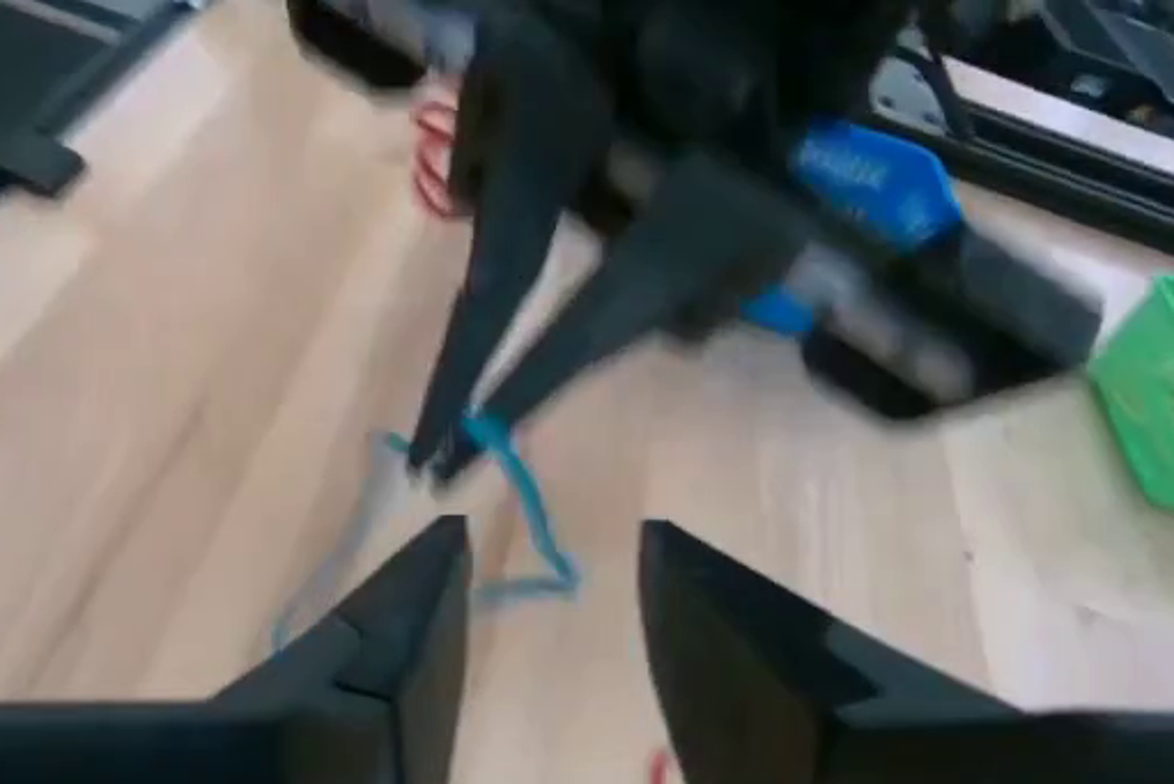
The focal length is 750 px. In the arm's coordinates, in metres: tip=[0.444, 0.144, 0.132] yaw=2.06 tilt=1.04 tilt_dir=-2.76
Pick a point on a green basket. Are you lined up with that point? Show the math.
Green basket: pixel (1154, 371)
Where the gripper would land if lowered vertically: (437, 768)
Offset right in the image ≈ 0.333 m
Offset up in the image ≈ 0.185 m
Image right, in the arm's axes = (cos(yaw), sin(yaw)) = (cos(2.06), sin(2.06)) = (-0.470, 0.883)
Image up, in the arm's axes = (-sin(yaw), cos(yaw)) = (-0.883, -0.470)
Move = offset right × image right + offset up × image up = 0.333 × (-0.470, 0.883) + 0.185 × (-0.883, -0.470) = (-0.320, 0.207) m
Goal = tip + move = (0.444, 0.144) + (-0.320, 0.207) = (0.124, 0.351) m
Length of the move = √((-0.320)² + 0.207²) = 0.381 m
Lined up (within 0.02 m)? 0.381 ≥ 0.02, so no
